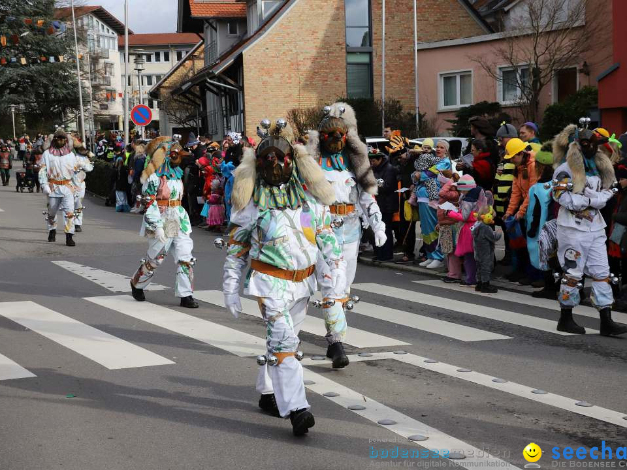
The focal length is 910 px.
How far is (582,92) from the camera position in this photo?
2686 cm

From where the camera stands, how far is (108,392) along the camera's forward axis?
6.78 meters

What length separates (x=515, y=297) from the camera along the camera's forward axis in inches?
447

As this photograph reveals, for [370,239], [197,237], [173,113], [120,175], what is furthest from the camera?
[173,113]

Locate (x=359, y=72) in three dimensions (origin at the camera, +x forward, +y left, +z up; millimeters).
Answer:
(40170, -2033, 7167)

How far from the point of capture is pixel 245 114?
3915cm

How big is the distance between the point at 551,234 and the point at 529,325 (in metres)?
0.99

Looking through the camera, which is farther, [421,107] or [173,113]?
[173,113]

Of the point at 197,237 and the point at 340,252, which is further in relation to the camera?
the point at 197,237

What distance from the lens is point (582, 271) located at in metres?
8.80

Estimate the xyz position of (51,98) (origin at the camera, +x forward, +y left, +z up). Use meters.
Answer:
(70.25, 20.13, 10.48)

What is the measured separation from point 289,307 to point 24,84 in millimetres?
67614

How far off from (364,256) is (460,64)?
69.3 ft

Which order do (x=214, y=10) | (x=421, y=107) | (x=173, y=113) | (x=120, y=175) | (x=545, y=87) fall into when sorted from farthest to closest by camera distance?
1. (x=173, y=113)
2. (x=214, y=10)
3. (x=421, y=107)
4. (x=545, y=87)
5. (x=120, y=175)

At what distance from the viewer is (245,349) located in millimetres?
8272

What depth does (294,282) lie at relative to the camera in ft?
19.5

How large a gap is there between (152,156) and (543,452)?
688 centimetres

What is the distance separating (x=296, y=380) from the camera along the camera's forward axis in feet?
18.5

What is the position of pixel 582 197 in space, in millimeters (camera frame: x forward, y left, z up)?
(8617, -2552, 357)

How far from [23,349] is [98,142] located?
30858mm

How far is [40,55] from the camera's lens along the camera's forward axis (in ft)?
228

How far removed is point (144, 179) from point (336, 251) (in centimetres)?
451

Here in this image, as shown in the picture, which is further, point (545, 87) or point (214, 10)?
point (214, 10)
